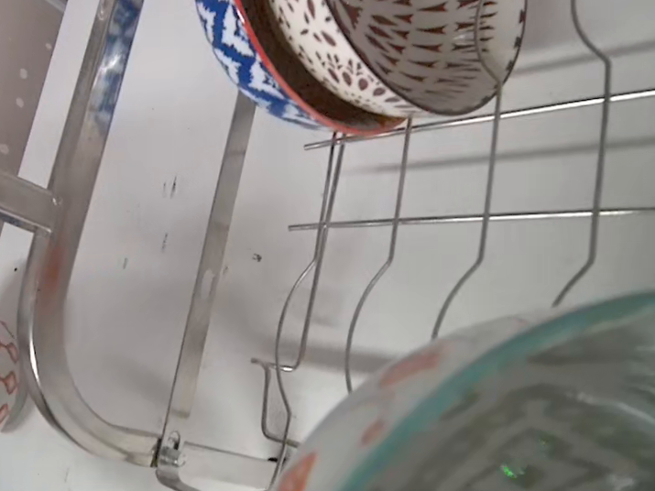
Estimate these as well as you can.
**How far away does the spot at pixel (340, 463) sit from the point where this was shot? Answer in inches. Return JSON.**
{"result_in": 2.9}

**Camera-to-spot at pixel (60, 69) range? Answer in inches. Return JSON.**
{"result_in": 22.0}

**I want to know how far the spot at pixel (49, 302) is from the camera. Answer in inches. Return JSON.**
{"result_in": 7.9}

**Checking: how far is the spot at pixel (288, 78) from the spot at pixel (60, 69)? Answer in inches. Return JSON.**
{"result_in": 17.1}

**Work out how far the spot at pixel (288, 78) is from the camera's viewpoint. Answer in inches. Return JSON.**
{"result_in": 8.3}

